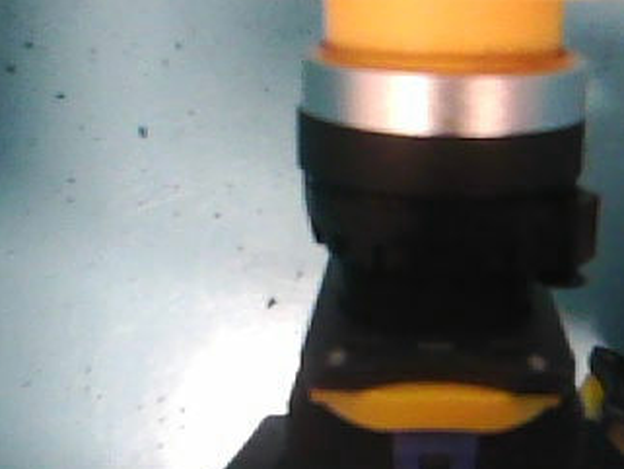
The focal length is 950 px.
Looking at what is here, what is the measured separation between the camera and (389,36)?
89 mm

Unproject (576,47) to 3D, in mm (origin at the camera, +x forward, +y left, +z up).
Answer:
(151, -42, 30)

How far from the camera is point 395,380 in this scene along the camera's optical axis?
0.092 meters

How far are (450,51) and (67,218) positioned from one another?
10.2 centimetres

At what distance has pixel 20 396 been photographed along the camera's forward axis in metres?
0.181

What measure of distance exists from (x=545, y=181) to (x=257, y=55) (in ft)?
0.264

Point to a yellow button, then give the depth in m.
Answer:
(438,281), 0.094 m

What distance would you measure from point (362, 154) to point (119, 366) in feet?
0.327

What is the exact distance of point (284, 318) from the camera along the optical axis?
170 mm

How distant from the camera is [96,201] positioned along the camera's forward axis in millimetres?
171

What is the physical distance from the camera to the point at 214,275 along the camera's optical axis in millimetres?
171

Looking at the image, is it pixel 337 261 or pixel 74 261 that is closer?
pixel 337 261

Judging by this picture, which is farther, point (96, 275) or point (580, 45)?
point (96, 275)

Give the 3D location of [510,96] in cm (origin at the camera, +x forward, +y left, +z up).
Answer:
(8.7, -1.8, 1.3)

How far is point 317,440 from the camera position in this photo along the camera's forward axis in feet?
0.311

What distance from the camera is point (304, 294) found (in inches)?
6.63

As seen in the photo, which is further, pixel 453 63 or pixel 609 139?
pixel 609 139

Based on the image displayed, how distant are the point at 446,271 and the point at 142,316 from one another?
9.3cm
